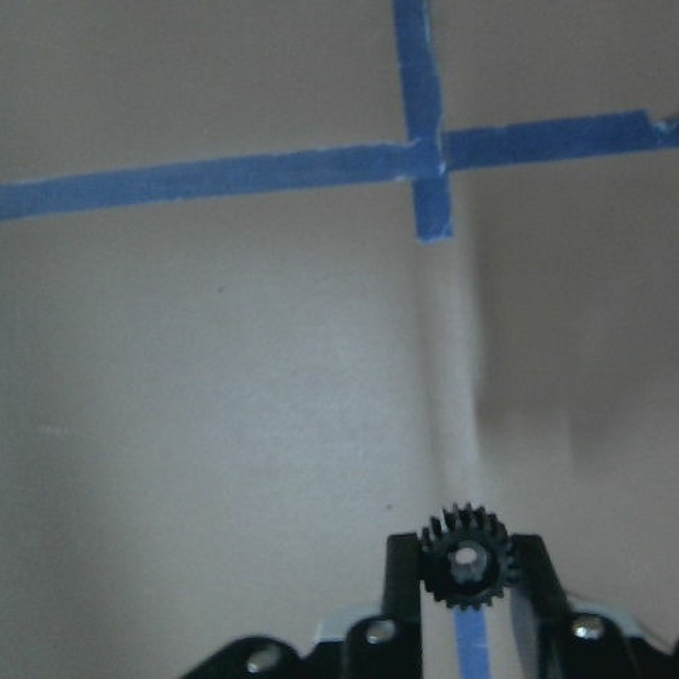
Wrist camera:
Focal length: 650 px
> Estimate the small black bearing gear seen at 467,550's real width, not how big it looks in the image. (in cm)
approx. 2.0 centimeters
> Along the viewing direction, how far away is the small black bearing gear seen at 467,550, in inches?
approx. 5.8 inches
